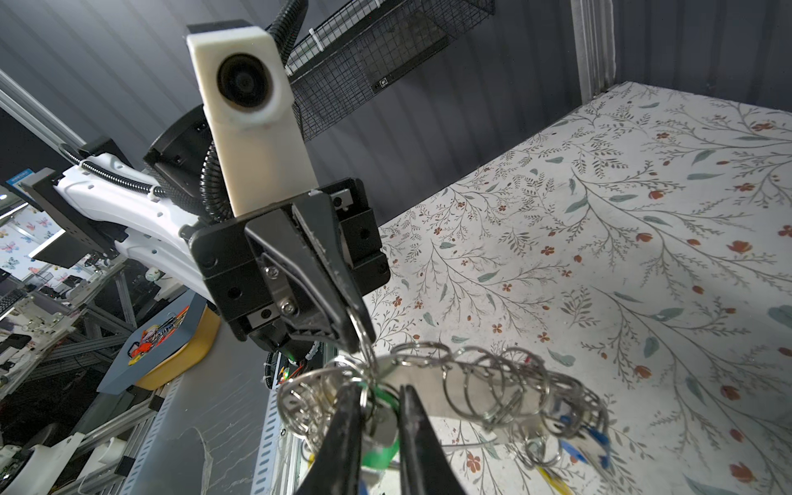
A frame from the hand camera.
| finger-to-table cover at pixel (606, 251) gap | 40.0 cm |
